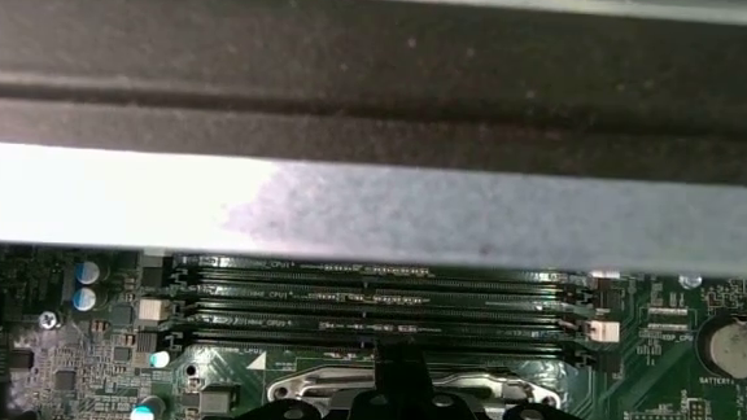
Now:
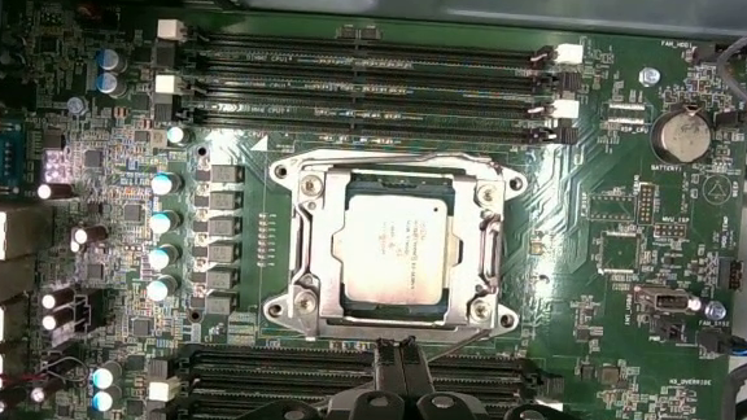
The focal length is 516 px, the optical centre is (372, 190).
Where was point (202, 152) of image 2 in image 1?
[191, 371]
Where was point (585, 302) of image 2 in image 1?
out of view
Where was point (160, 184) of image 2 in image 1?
[141, 418]
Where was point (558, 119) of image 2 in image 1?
[594, 338]
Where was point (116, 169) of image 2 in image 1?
[90, 392]
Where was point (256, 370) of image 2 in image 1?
out of view
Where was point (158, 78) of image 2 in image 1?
[143, 301]
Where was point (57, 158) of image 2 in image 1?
[23, 380]
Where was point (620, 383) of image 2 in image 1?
out of view
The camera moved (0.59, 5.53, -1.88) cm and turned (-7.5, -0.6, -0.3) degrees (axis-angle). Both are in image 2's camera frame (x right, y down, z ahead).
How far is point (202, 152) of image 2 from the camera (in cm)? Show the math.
Match in image 1: (191, 371)
Lens distortion: small
Corrected for the turn = (191, 371) rotated by (7.5, 0.6, 0.3) degrees = (203, 297)
Shift in y = 297 - 152 = 145 px
Pixels from centre = 297 - 190 = 107 px
Depth = (focal length · move down - pixels from centre · move ahead) / shift = (516 · 5.53 - 107 · (-1.88)) / 145 = (2853.48 - (-201.16)) / 145 = 3054.64 / 145 = 21.1 cm
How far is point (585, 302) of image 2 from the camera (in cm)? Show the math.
Match in image 1: out of view, so can't triangulate
Estimated depth ≈ 21.4 cm
